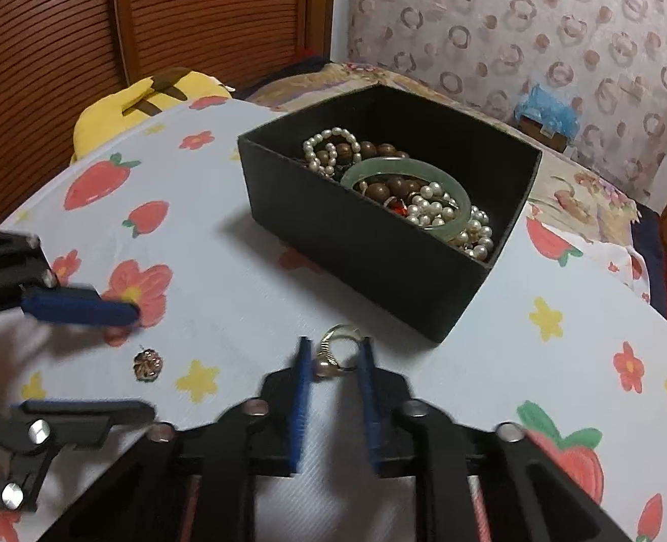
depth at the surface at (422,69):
1.64 m.
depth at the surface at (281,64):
1.00 m.
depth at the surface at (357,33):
1.68 m.
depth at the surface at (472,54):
1.38 m.
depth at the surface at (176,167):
0.22 m.
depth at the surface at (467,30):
1.29 m.
